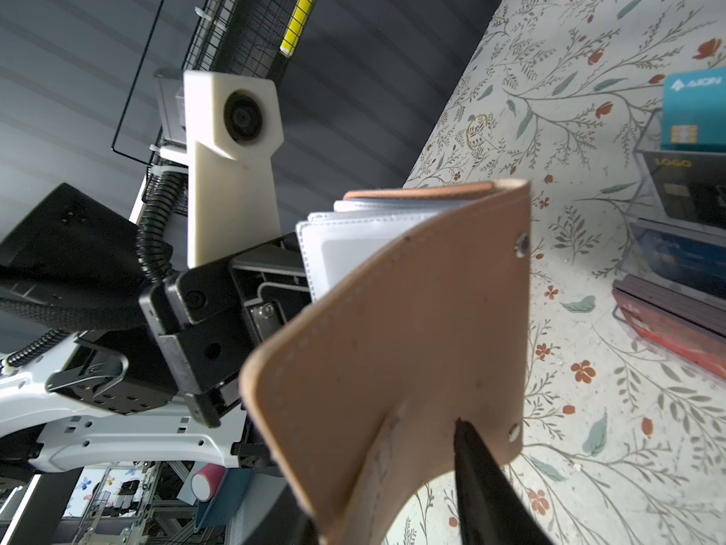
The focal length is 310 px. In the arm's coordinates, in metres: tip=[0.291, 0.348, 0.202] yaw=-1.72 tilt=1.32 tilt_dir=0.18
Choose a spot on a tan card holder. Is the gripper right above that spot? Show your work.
Tan card holder: pixel (399, 356)
Where the gripper would land: (642, 484)
Error right in the picture ~ 0.026 m (as if seen from straight overhead; perspective puts the point's pixel left of the landing spot)
Error up in the picture ~ 0.010 m
Picture right, in the arm's axes = (cos(yaw), sin(yaw)) = (cos(-1.72), sin(-1.72)) = (-0.149, -0.989)
Picture up, in the arm's axes = (-sin(yaw), cos(yaw)) = (0.989, -0.149)
Move = error right * picture right + error up * picture up = 0.026 * (-0.149, -0.989) + 0.010 * (0.989, -0.149) = (0.006, -0.027) m
Target = tip + move = (0.291, 0.348) + (0.006, -0.027) = (0.297, 0.321) m
Length of the move = sqrt(0.006**2 + (-0.027)**2) = 0.028 m
Lined up (within 0.02 m)? 0.028 >= 0.02, so no
